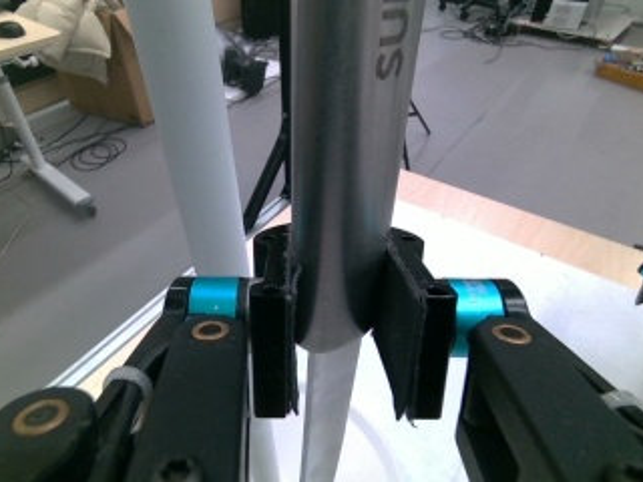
Euclidean the spot at column 3, row 260–the long metal handle @ column 346, row 151 (feet) = 6
the spot at column 461, row 63 to the spot at column 400, row 117 dist (feet) = 10
the spot at column 258, row 103 distance to camera (feet) = 7
farther from lens, the long metal handle @ column 346, row 151 or the spot at column 495, row 45 = spot at column 495, row 45
farther of the spot at column 445, row 99 and the spot at column 473, row 316 = spot at column 445, row 99
the spot at column 473, row 316–the spot at column 258, row 103 distance (feet) = 8
